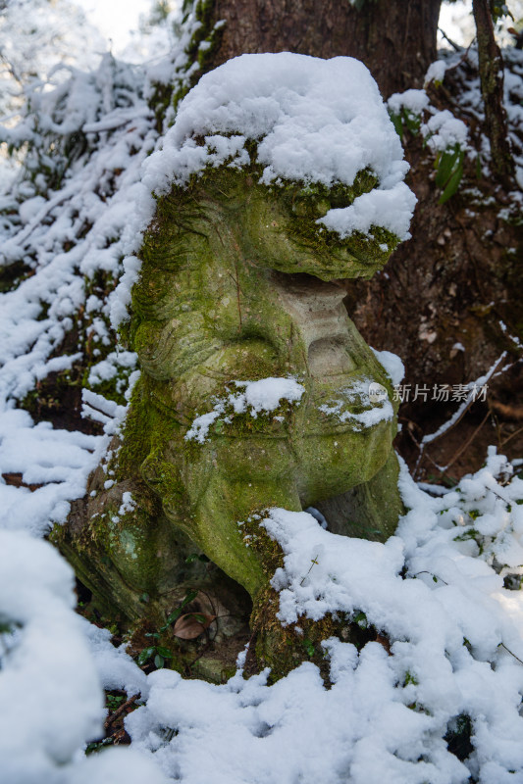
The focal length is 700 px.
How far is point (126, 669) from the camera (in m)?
0.850
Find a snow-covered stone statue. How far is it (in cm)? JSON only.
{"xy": [252, 331], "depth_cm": 85.1}
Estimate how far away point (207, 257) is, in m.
0.844
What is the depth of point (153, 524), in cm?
93.2
